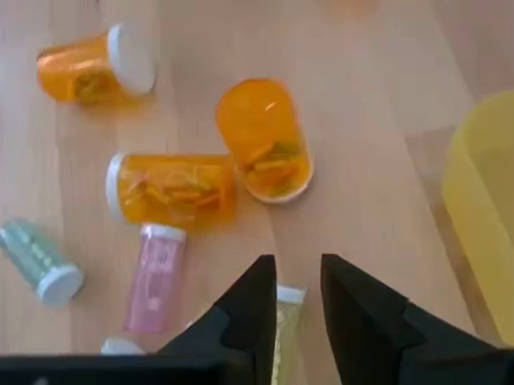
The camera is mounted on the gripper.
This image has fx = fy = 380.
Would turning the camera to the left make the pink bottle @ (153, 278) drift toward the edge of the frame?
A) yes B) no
B
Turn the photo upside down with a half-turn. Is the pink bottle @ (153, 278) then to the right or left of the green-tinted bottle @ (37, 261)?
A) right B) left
B
